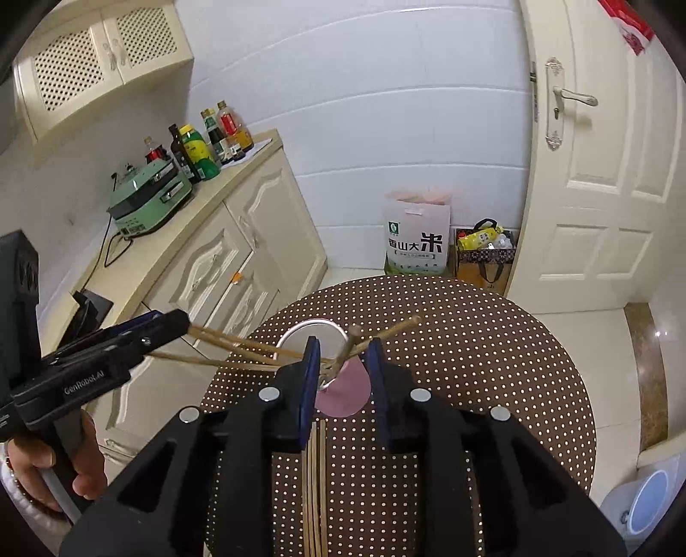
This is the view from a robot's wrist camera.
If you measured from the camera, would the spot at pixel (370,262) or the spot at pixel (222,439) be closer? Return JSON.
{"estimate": "spot at pixel (222,439)"}
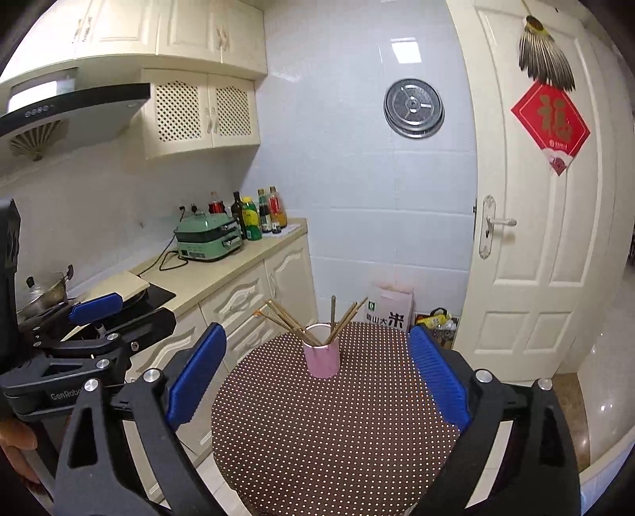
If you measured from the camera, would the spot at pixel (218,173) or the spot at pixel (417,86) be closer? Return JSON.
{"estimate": "spot at pixel (417,86)"}
